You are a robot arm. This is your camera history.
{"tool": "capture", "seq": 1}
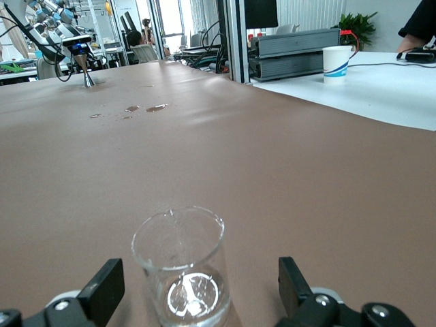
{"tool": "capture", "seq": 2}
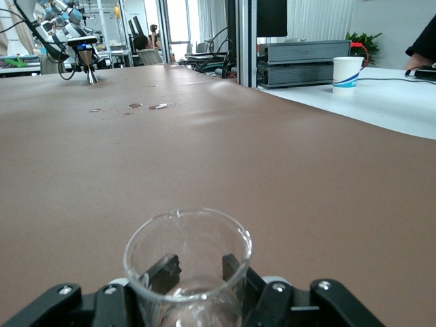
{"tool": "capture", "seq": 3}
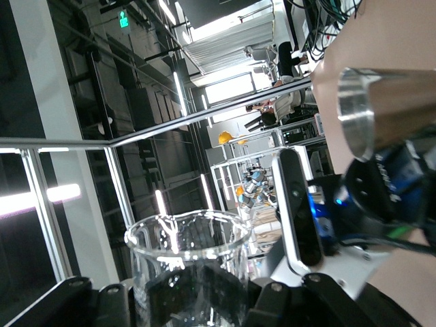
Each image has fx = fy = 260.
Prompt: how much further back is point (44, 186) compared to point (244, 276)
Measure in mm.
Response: 910 millimeters

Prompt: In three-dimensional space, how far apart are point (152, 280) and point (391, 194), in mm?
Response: 165 millimeters

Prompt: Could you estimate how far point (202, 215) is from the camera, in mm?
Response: 130 millimeters

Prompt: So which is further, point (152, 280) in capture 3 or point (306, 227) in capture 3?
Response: Point (306, 227) in capture 3

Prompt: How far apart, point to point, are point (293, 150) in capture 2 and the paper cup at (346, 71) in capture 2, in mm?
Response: 418 millimeters

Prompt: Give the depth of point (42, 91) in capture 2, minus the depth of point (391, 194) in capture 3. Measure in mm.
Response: 748 millimeters

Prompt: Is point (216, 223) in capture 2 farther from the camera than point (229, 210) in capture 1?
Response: Nope

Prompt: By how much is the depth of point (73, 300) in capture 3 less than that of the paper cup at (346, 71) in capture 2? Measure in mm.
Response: 536 millimeters

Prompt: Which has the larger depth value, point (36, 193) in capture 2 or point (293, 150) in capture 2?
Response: Point (293, 150) in capture 2

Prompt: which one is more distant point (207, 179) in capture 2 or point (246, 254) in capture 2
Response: Point (207, 179) in capture 2

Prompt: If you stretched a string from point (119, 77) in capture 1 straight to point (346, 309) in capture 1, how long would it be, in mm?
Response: 1299 millimeters

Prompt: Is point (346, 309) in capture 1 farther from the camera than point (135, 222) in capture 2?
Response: Nope

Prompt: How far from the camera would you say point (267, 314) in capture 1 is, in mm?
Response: 153 millimeters

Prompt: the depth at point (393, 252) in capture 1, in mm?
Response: 181 millimeters

